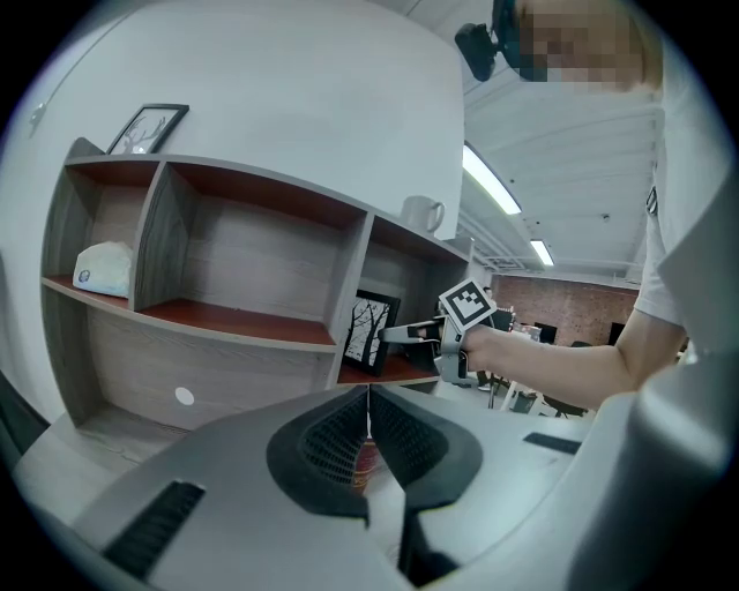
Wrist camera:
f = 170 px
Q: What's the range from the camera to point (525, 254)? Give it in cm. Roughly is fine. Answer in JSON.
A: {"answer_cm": 307}
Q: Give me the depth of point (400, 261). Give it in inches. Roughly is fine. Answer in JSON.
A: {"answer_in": 17}
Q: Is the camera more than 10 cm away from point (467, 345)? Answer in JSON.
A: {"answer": true}
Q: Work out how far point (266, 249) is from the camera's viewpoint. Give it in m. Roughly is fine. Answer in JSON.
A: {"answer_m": 0.30}
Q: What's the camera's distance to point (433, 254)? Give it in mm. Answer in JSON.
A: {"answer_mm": 379}
